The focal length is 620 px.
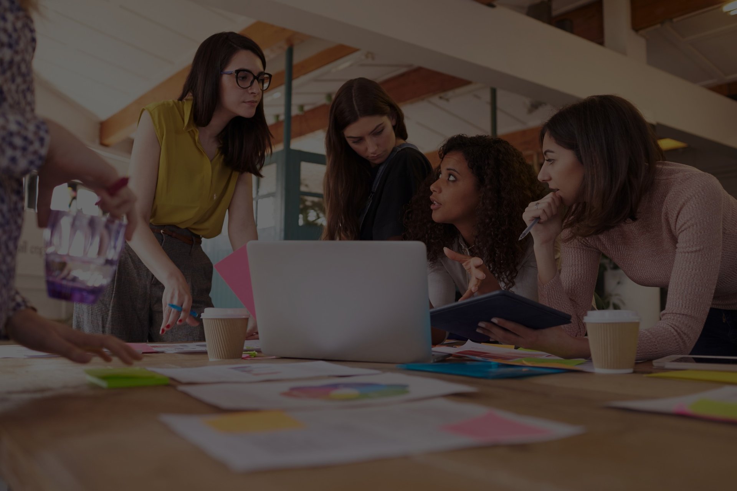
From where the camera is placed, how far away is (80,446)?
44 cm

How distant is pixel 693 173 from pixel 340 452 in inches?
48.1

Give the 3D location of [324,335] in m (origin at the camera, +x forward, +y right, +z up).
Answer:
(1.06, -0.08, -0.15)

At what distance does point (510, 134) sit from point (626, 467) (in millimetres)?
6243

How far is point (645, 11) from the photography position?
4695 mm

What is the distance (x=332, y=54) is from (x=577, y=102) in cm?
332

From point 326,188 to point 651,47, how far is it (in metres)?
4.29

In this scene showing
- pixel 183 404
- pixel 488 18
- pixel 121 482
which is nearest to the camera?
pixel 121 482

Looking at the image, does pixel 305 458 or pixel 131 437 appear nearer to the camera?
pixel 305 458

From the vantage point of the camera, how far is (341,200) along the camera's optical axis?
83.6 inches

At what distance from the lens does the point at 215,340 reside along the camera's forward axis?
43.8 inches

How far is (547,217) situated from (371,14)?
217 centimetres

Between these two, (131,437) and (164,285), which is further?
(164,285)

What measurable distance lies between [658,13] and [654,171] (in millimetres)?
3836

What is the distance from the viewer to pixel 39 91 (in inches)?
243

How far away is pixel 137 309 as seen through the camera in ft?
5.57

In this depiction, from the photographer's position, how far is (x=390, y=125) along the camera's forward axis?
6.94 ft

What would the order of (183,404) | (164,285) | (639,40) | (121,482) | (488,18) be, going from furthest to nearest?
(639,40), (488,18), (164,285), (183,404), (121,482)

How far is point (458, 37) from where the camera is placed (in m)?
3.76

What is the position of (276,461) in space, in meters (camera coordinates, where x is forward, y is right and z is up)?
(0.38, -0.06, -0.13)

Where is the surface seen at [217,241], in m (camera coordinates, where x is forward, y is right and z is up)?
(4.58, -1.13, 0.03)

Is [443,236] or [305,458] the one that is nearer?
[305,458]

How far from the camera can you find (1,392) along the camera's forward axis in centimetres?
68
